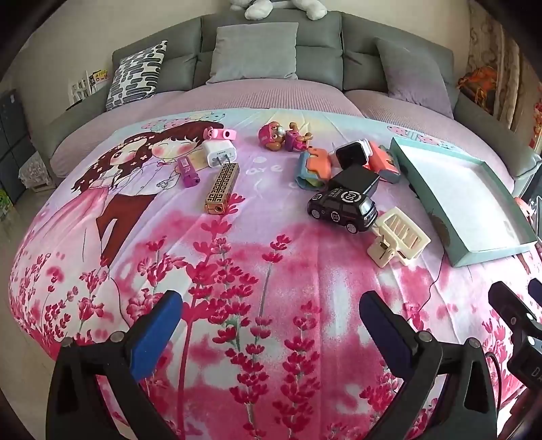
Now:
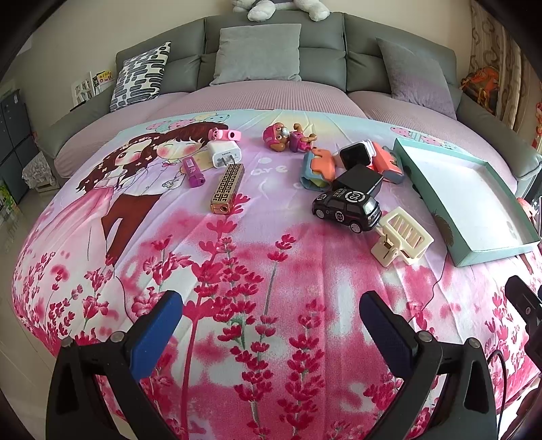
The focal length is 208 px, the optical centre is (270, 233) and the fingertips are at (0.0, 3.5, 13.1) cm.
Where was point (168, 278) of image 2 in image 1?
[163, 280]
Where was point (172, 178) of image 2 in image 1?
[166, 178]
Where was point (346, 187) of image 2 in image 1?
[341, 186]
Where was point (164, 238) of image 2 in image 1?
[159, 239]
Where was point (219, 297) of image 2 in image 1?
[213, 299]
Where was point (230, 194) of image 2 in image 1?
[224, 194]
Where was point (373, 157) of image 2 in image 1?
[369, 157]
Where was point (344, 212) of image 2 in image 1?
[340, 212]
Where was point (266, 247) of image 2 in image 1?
[260, 248]
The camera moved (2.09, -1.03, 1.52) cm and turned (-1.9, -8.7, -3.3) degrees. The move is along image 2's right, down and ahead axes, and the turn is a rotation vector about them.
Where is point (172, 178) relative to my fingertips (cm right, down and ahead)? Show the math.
Match in image 1: (166, 178)
Lens distortion: too large to triangulate
Estimated depth ≈ 26.6 cm
Right of the camera ≈ -13.9 cm
Down from the camera ≈ -7.7 cm
Offset = (right, down, depth) − fingertips = (-13.9, -7.7, 26.6) − (0.0, 3.5, 13.1) = (-13.9, -11.2, 13.5) cm
Between the fingers? no
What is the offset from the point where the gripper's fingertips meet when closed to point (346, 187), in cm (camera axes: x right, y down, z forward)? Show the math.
Match in image 1: (341, 186)
Lens distortion: too large to triangulate
Estimated depth ≈ 20.1 cm
Right of the camera ≈ 7.8 cm
Down from the camera ≈ -4.8 cm
Offset = (right, down, depth) − fingertips = (7.8, -4.8, 20.1) − (0.0, 3.5, 13.1) = (7.8, -8.3, 7.0) cm
Between the fingers? no
